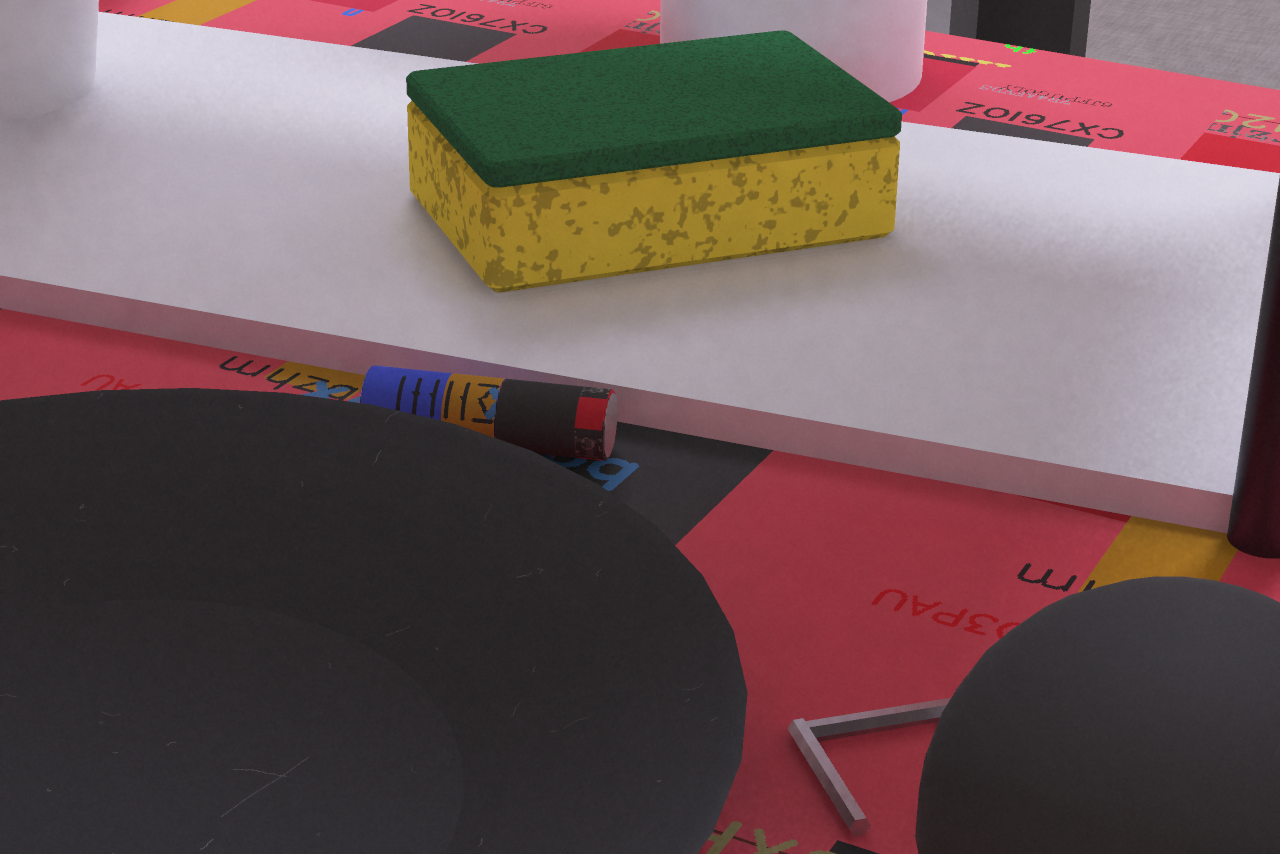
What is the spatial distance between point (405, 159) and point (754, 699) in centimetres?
24.1

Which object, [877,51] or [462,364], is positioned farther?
[877,51]

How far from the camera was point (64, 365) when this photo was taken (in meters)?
0.51

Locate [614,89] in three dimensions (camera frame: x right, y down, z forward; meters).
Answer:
(-0.006, -0.079, 0.553)

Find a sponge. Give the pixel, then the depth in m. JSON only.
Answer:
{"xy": [650, 157], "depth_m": 0.522}

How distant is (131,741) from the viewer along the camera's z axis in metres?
0.38

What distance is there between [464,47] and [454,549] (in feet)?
1.04

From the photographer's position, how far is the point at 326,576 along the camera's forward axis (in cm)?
41.8

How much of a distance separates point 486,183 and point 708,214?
53mm

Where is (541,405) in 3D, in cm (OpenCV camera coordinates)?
(-1.9, -0.4, 46.7)

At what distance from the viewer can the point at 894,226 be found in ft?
1.82

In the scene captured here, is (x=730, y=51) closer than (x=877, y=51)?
Yes

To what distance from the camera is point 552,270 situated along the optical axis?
526mm

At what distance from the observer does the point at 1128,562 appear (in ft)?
1.45

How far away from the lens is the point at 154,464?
43.5 cm

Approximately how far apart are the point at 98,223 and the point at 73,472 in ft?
0.46

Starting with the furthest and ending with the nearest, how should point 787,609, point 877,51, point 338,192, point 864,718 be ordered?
point 877,51 > point 338,192 > point 787,609 > point 864,718

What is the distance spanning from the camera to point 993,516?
17.95 inches
